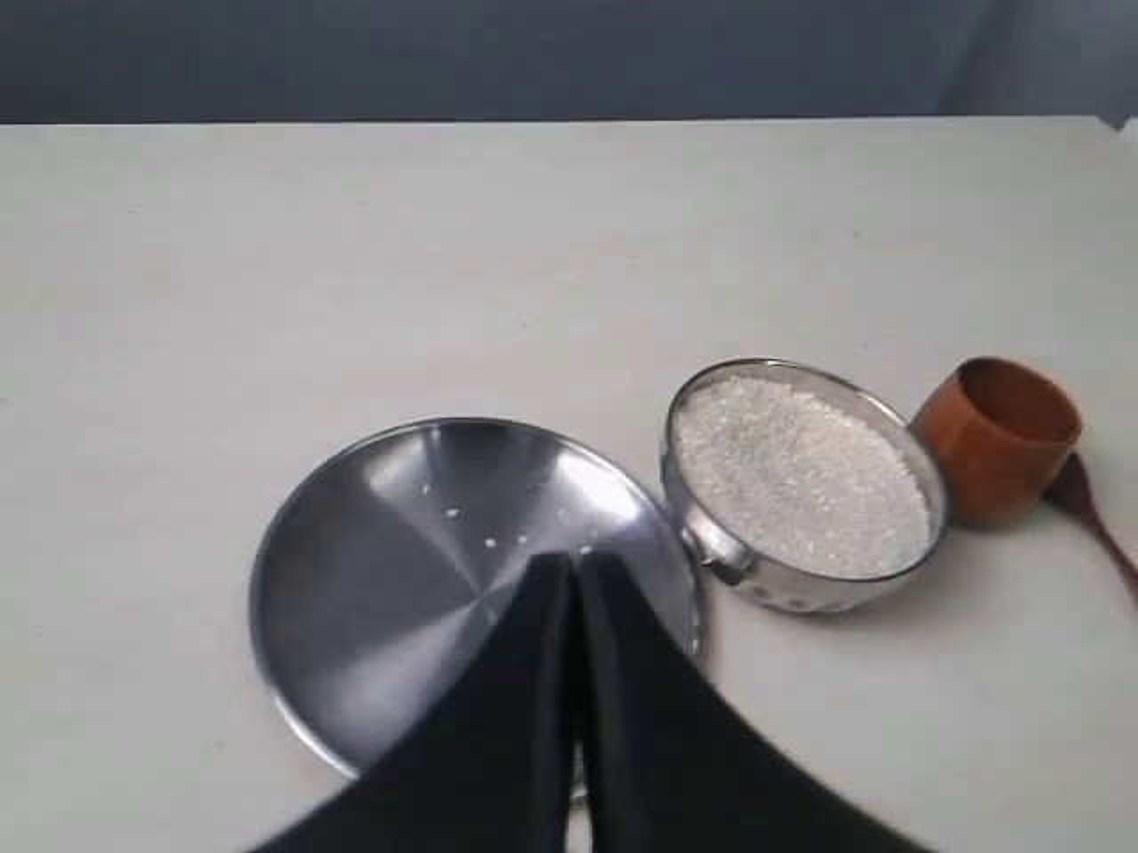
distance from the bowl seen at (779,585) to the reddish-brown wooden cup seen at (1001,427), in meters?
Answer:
0.204
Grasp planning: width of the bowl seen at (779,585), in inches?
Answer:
5.3
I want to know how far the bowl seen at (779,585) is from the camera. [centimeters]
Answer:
39.1
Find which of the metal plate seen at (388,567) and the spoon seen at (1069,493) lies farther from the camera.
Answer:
spoon
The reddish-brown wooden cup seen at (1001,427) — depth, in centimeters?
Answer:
50.6
